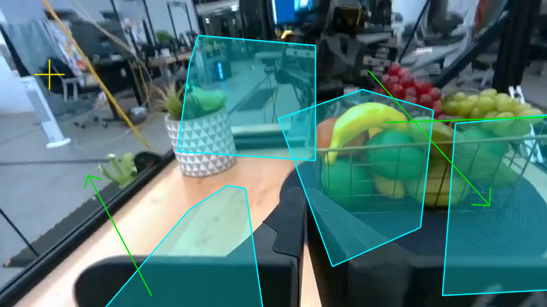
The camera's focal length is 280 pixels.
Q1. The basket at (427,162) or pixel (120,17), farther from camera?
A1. pixel (120,17)

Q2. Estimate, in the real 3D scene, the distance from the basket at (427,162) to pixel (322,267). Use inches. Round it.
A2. 12

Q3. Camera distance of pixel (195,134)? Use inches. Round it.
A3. 21

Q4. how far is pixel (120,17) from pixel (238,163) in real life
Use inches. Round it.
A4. 210

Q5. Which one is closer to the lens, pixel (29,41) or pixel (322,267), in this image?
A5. pixel (322,267)

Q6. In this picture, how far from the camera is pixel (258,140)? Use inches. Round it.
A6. 27

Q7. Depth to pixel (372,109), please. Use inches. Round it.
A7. 14

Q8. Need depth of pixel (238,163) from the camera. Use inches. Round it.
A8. 24

